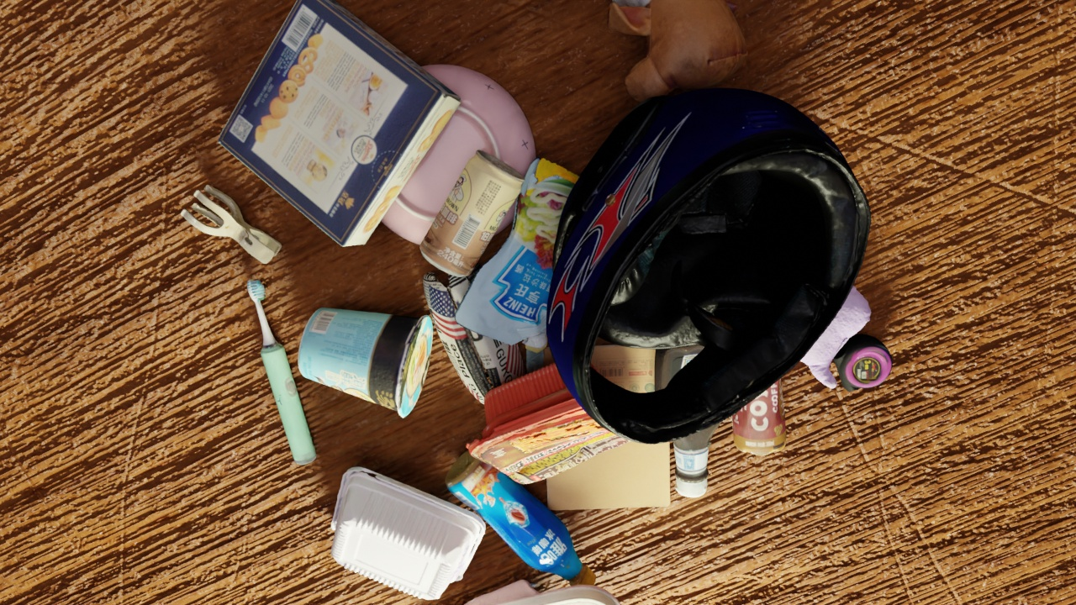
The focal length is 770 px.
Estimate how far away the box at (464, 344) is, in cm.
84.4
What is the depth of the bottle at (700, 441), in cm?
86.8
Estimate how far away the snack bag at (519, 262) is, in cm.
80.0
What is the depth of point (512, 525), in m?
0.87
